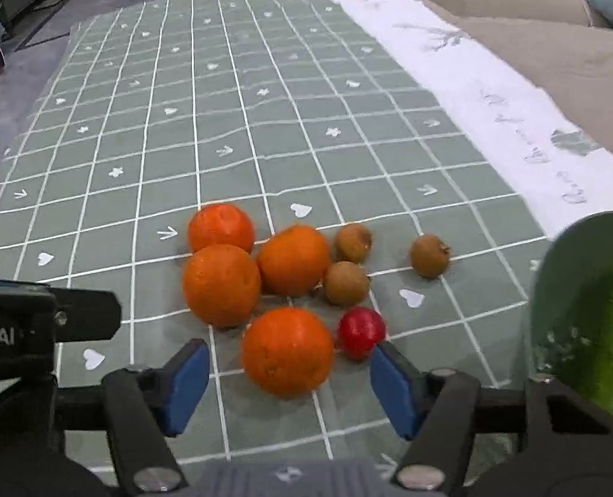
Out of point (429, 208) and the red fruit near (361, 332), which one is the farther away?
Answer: Point (429, 208)
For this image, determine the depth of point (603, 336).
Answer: 0.193 meters
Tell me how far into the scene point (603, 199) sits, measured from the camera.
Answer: 0.326 meters
